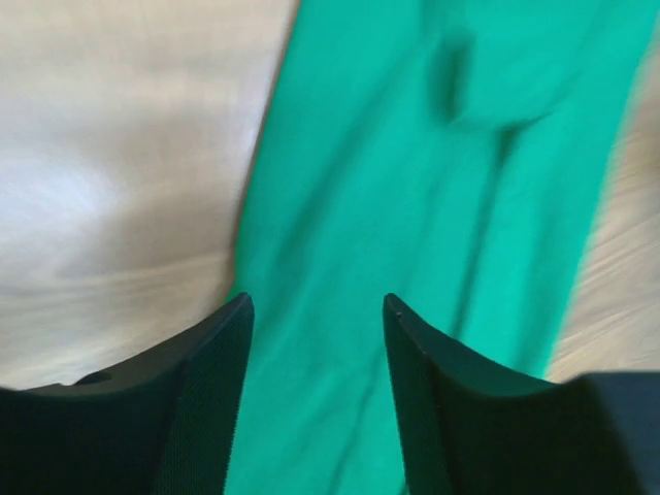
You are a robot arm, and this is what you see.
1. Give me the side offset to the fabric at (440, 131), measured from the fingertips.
That's 6.9 cm to the right.
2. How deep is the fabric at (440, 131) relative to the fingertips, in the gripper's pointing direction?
Approx. 12.2 cm.
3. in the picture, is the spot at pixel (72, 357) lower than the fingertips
Yes.
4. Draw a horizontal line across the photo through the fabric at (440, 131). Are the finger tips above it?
No.
